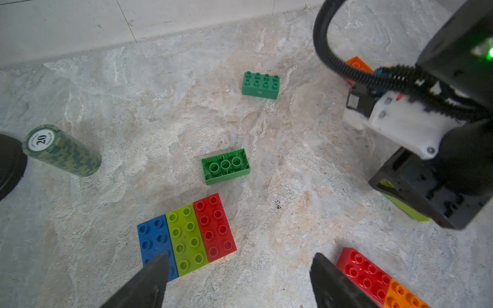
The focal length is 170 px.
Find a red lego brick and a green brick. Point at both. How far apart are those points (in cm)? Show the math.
Red lego brick: pixel (218, 239), depth ≈ 18.4 cm
Green brick: pixel (226, 166), depth ≈ 24.5 cm
Gap in the image plane ≈ 7.1 cm
Depth gap = 24.5 - 18.4 = 6.1 cm
Distance = √(gap in the image plane² + depth gap²) = √(7.1² + 6.1²) = 9.4 cm
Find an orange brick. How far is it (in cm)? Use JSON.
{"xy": [399, 298], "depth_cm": 18.6}
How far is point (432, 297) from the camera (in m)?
0.200
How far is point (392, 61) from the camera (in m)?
0.345
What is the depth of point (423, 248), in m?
0.219
